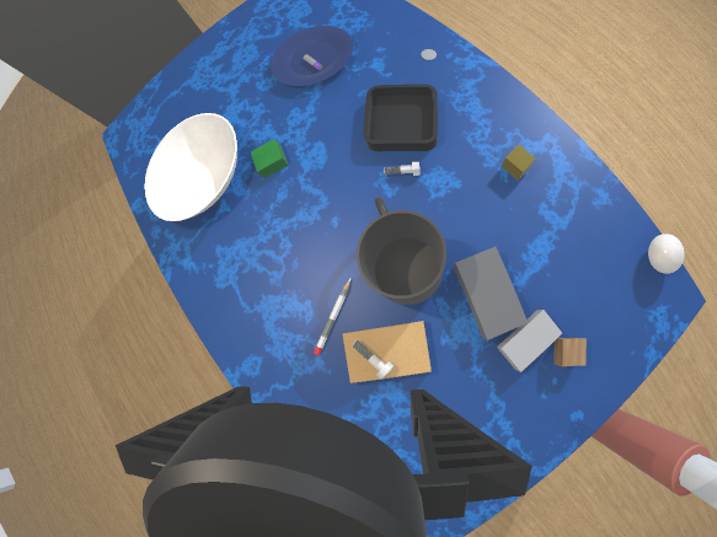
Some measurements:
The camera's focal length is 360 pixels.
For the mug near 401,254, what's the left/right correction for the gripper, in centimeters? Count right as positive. 5.0
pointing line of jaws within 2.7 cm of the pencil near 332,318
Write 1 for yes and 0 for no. 0
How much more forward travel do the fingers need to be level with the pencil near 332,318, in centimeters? 30.1
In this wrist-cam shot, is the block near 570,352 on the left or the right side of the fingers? right
